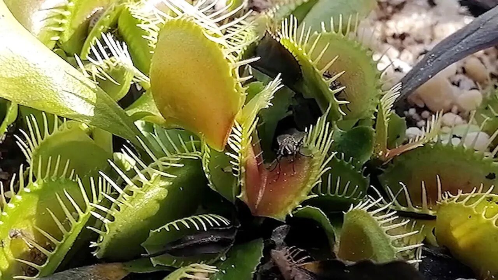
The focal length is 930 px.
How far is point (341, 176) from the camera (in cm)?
14.4
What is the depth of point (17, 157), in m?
0.173
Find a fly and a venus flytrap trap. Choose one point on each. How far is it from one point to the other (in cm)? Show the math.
Fly: pixel (289, 147), depth ~ 13.6 cm
Venus flytrap trap: pixel (148, 200), depth ~ 13.4 cm
Gap in the image plane ~ 2.2 cm
Depth gap = 13.6 - 13.4 = 0.2 cm
Straight-line distance = sqrt(gap in the image plane**2 + depth gap**2) = sqrt(2.2**2 + 0.2**2) = 2.2 cm
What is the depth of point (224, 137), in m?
0.133
